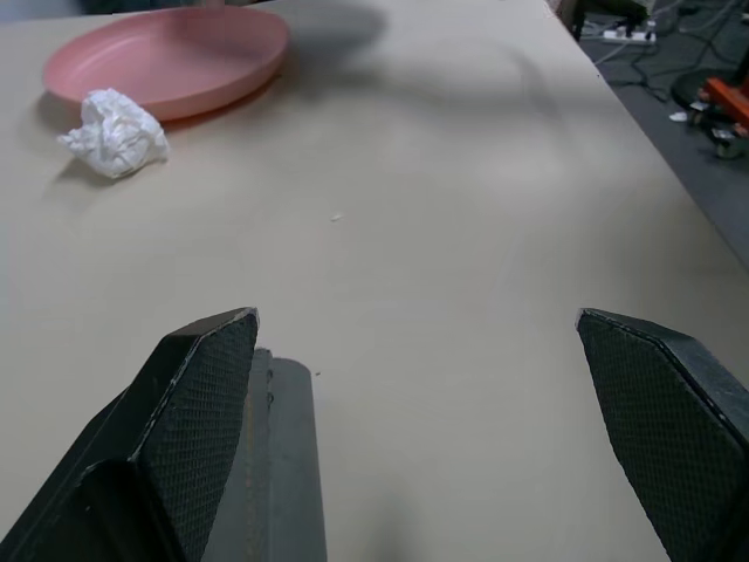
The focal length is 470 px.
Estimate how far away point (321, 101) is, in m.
0.34
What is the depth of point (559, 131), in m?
0.29
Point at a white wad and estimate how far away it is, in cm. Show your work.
Pixel: (116, 132)
Edges: (80, 111), (150, 162)
Size in pixels = √((150 - 80)² + (162 - 111)²) = 87 px
Actual size ≈ 5.3 cm
Depth = focal length · actual size / size in pixels = 470 · 5.3 / 87 = 28.6 cm
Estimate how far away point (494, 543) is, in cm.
13.9
